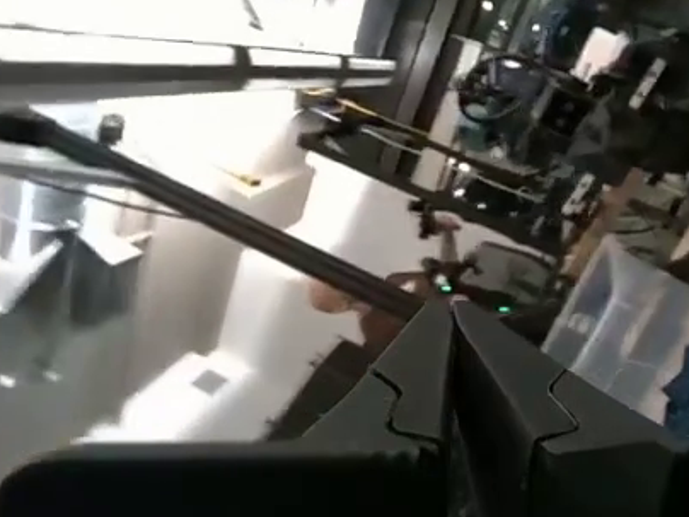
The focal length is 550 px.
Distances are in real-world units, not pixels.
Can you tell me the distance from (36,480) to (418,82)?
463.8cm

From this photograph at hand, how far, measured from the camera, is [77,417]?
3.181m

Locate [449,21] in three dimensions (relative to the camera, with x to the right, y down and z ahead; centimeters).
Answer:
(84.4, -190.4, 432.1)

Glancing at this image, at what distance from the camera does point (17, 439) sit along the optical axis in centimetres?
290.7

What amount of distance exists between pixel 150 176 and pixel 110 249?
241.1 centimetres

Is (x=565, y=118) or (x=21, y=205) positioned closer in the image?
(x=565, y=118)

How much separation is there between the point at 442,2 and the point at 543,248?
9.840 ft

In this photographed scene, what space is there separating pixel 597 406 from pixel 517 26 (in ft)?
15.367

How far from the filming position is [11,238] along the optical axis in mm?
2718

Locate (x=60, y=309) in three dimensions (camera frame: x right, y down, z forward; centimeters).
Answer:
(-144.1, 25.8, 302.5)

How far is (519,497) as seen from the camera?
0.063m

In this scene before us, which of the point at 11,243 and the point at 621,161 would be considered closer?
the point at 621,161

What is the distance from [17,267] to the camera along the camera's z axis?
2782 mm

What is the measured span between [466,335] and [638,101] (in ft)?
1.712

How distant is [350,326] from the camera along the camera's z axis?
4.206 m

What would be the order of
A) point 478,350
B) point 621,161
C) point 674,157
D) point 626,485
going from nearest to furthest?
point 626,485 < point 478,350 < point 621,161 < point 674,157

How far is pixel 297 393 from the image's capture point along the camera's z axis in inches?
142.61

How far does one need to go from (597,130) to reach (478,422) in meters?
0.517

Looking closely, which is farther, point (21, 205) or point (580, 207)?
point (21, 205)

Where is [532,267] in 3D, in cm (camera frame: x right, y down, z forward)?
(74.4, 3.4, 212.4)

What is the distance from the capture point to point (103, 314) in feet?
10.620

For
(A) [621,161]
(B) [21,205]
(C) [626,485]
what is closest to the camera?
(C) [626,485]

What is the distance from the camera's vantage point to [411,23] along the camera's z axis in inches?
169.58
